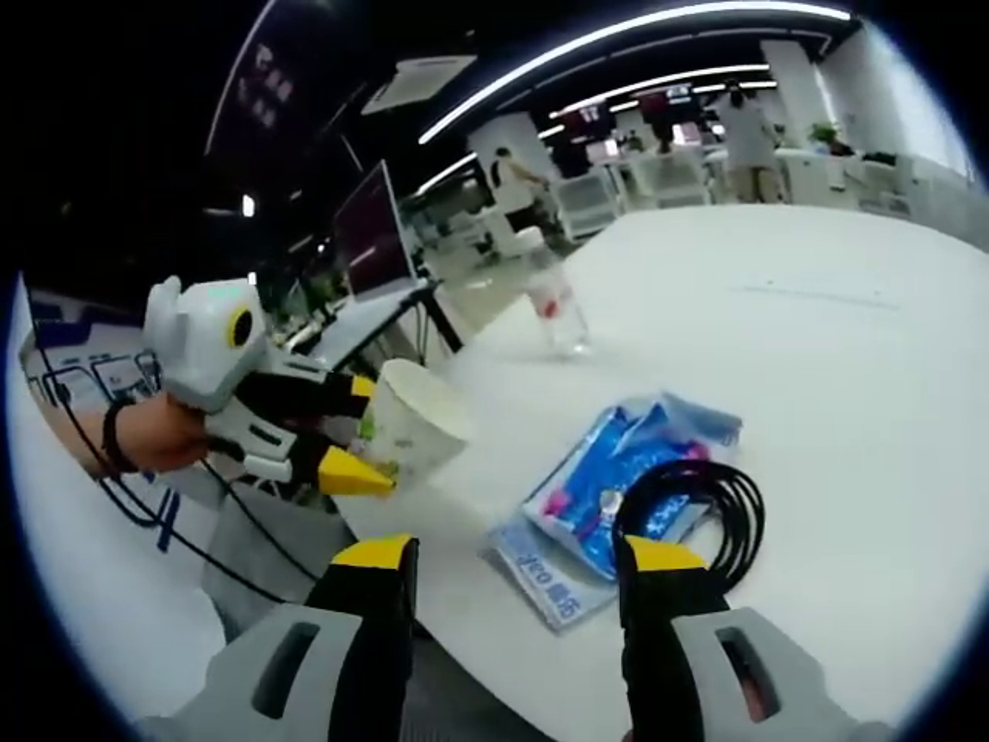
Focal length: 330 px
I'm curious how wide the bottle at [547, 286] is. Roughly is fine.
2 inches
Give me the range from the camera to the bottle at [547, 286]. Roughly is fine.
15 inches
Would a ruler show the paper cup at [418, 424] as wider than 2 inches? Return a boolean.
true
